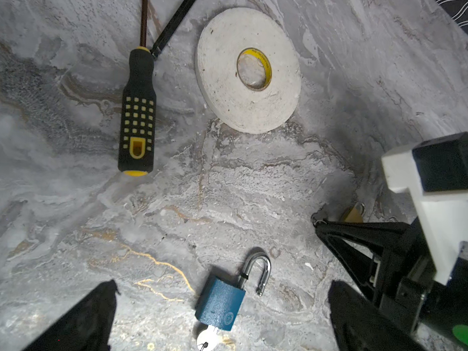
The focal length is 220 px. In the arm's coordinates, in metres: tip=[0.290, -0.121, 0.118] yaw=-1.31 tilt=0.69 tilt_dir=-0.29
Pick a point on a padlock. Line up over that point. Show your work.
Padlock: pixel (221, 296)
Spot straight below the gripper: (172, 247)
Offset right in the picture: about 0.040 m
Offset up in the picture: about -0.040 m
Picture right, in the arm's axes = (cos(yaw), sin(yaw)) = (cos(-1.31), sin(-1.31)) = (0.258, -0.966)
Picture up, in the arm's axes = (-sin(yaw), cos(yaw)) = (0.966, 0.258)
Move = offset right * picture right + offset up * picture up = 0.040 * (0.258, -0.966) + (-0.040) * (0.966, 0.258) = (-0.028, -0.049) m
Target = tip + move = (0.290, -0.121) + (-0.028, -0.049) = (0.262, -0.170) m
Distance to move = sqrt((-0.028)^2 + (-0.049)^2) = 0.056 m
Lined up already (within 0.02 m)? 0.056 >= 0.02, so no
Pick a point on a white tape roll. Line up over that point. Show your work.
White tape roll: pixel (252, 110)
Spot straight below the gripper: (172, 247)
Offset right in the picture: about 0.074 m
Offset up in the picture: about 0.120 m
Picture right, in the arm's axes = (cos(yaw), sin(yaw)) = (cos(-1.31), sin(-1.31)) = (0.258, -0.966)
Picture up, in the arm's axes = (-sin(yaw), cos(yaw)) = (0.966, 0.258)
Move = offset right * picture right + offset up * picture up = 0.074 * (0.258, -0.966) + 0.120 * (0.966, 0.258) = (0.135, -0.041) m
Target = tip + move = (0.290, -0.121) + (0.135, -0.041) = (0.425, -0.162) m
Distance to move = sqrt(0.135^2 + (-0.041)^2) = 0.141 m
Lined up already (within 0.02 m)? 0.141 >= 0.02, so no
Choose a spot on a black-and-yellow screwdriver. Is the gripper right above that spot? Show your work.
Black-and-yellow screwdriver: pixel (137, 144)
Spot straight below the gripper: (172, 247)
Offset right in the picture: about -0.032 m
Offset up in the picture: about 0.077 m
Picture right, in the arm's axes = (cos(yaw), sin(yaw)) = (cos(-1.31), sin(-1.31)) = (0.258, -0.966)
Picture up, in the arm's axes = (-sin(yaw), cos(yaw)) = (0.966, 0.258)
Move = offset right * picture right + offset up * picture up = -0.032 * (0.258, -0.966) + 0.077 * (0.966, 0.258) = (0.066, 0.051) m
Target = tip + move = (0.290, -0.121) + (0.066, 0.051) = (0.356, -0.070) m
Distance to move = sqrt(0.066^2 + 0.051^2) = 0.083 m
Lined up (within 0.02 m)? 0.083 >= 0.02, so no
